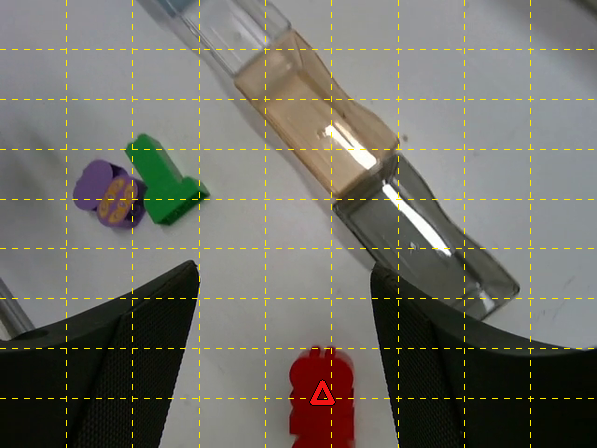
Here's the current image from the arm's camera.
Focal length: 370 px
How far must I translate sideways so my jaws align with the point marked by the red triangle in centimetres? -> 2.9 cm right.
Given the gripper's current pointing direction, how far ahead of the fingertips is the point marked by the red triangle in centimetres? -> Around 2.0 cm.
